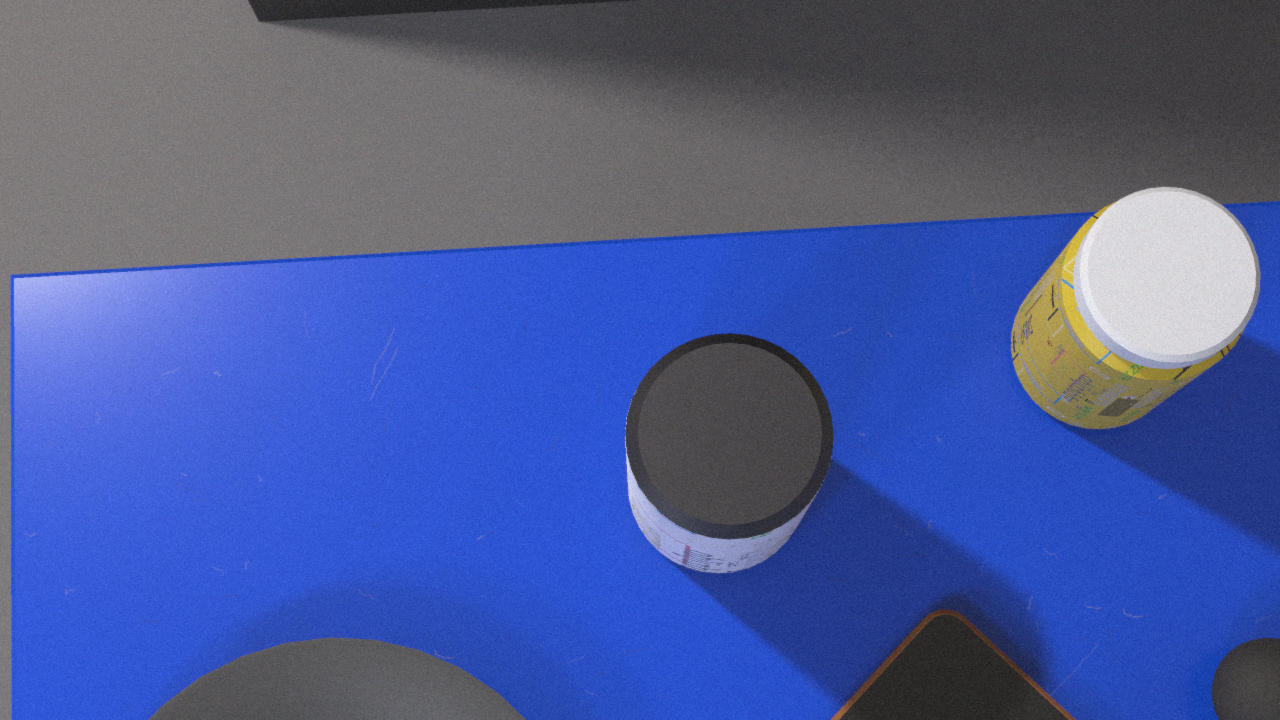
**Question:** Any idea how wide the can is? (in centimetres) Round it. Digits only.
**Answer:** 6

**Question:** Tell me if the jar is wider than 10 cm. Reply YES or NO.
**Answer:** NO

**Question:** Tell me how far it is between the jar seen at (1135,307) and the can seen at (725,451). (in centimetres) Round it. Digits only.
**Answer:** 14

